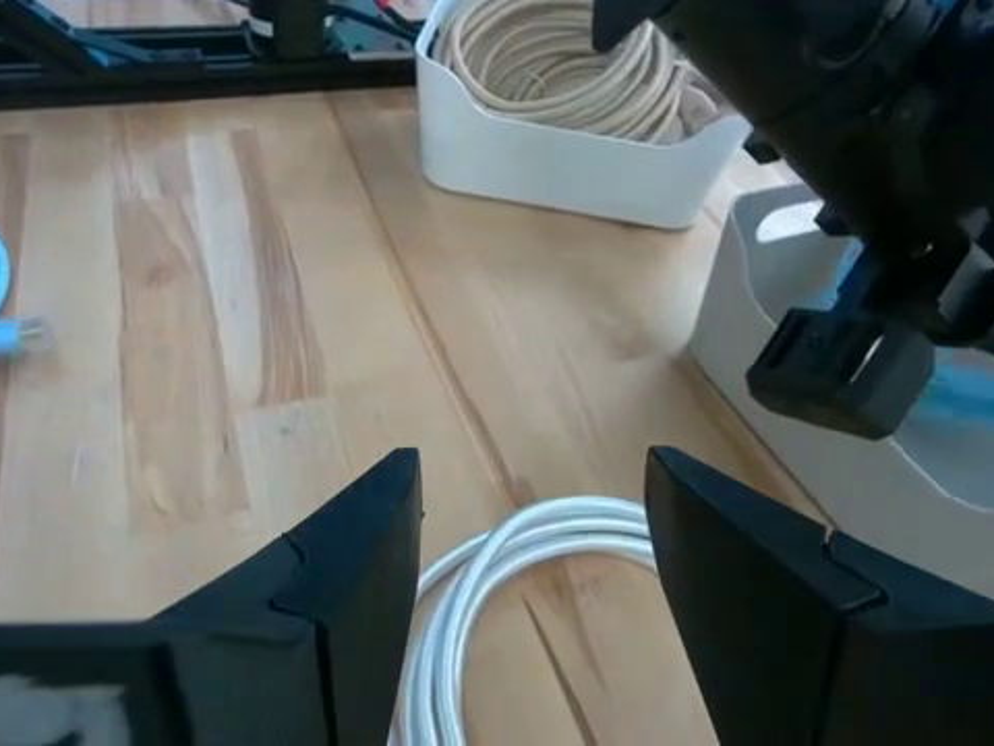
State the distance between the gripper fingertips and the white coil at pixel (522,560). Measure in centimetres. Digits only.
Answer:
15.1
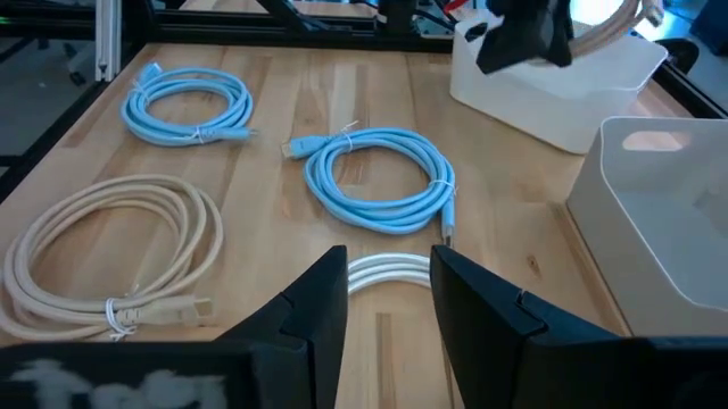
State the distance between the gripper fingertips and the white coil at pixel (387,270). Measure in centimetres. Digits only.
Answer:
17.1
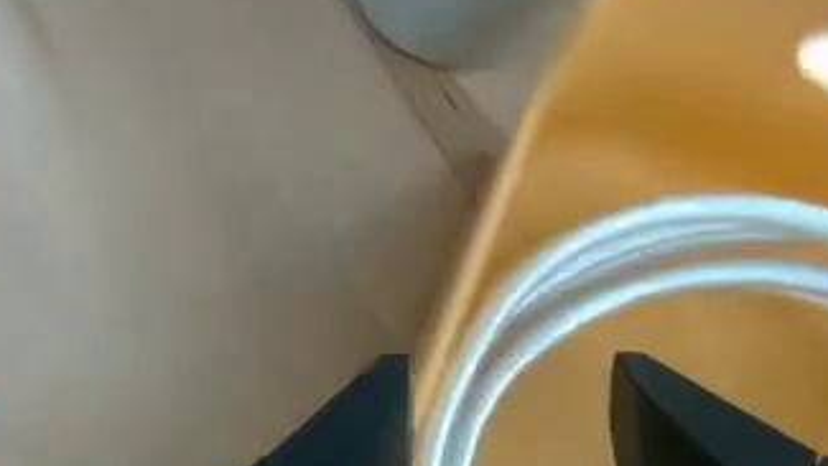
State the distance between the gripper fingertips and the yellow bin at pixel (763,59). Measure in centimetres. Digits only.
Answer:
10.2
